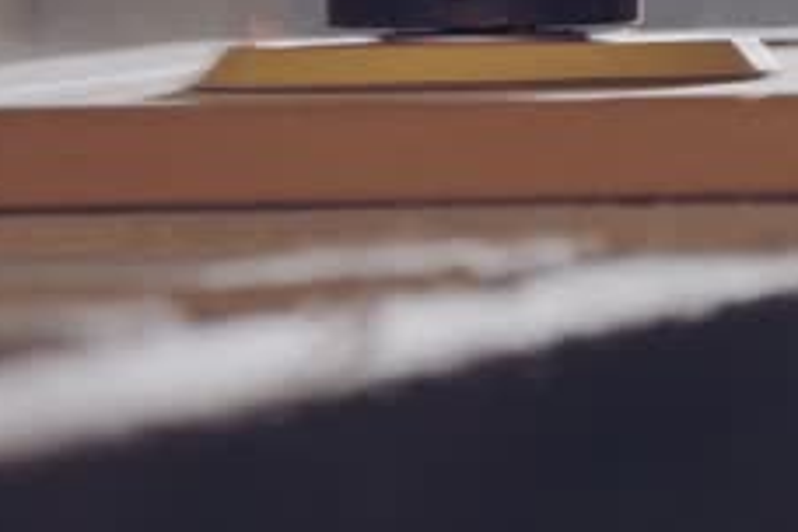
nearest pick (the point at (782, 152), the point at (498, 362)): The point at (498, 362)
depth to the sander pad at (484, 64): 112 centimeters
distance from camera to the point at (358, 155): 99 centimeters
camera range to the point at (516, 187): 98 centimeters
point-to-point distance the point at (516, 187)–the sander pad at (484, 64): 14 centimeters
